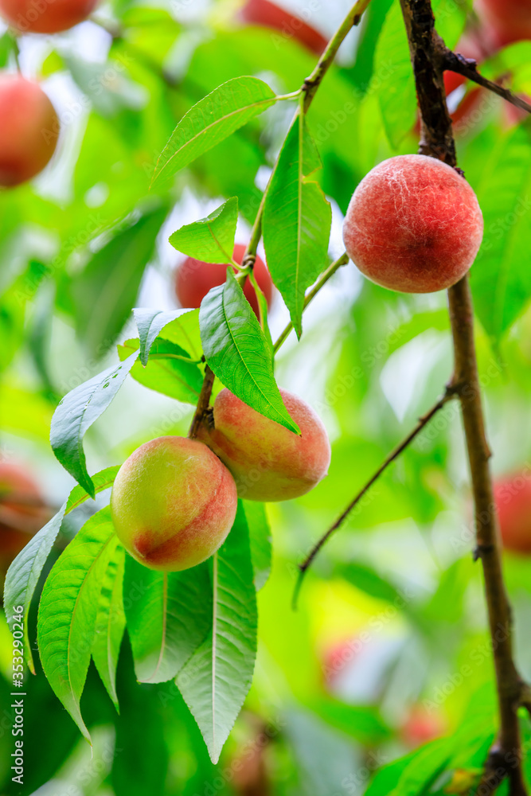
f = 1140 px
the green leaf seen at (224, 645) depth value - 20.8 inches.
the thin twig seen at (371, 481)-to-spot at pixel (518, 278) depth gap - 4.3 inches.
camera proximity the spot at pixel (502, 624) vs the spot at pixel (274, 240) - The spot at pixel (274, 240).
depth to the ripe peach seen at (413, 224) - 18.9 inches.
